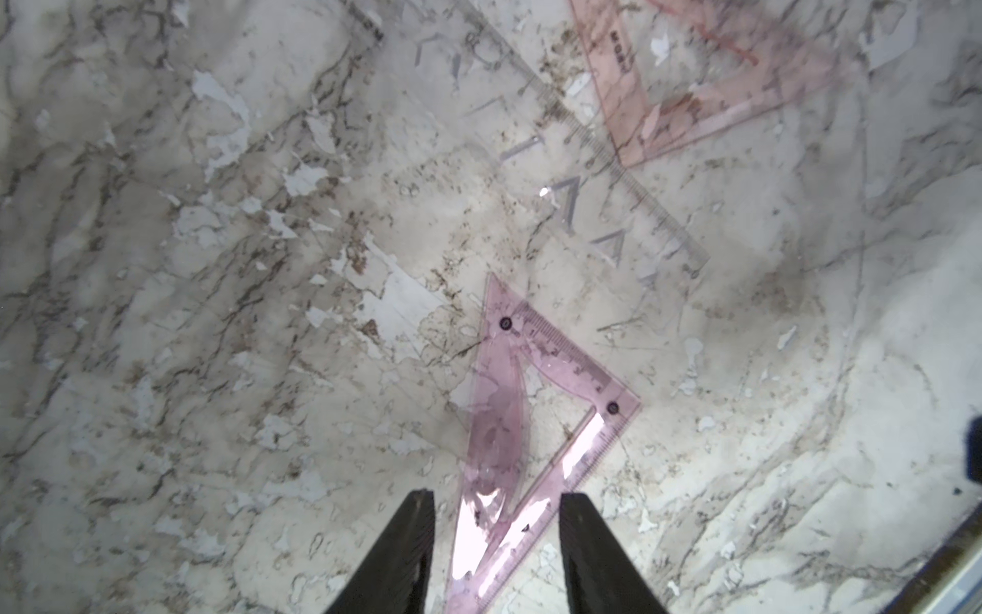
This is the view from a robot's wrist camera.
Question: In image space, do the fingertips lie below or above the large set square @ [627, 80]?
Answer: below

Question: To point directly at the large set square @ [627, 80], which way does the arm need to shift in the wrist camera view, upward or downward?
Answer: up

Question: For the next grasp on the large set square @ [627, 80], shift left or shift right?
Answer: right

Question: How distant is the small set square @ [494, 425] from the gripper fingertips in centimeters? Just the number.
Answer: 2.7

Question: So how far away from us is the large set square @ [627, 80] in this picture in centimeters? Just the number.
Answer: 11.2

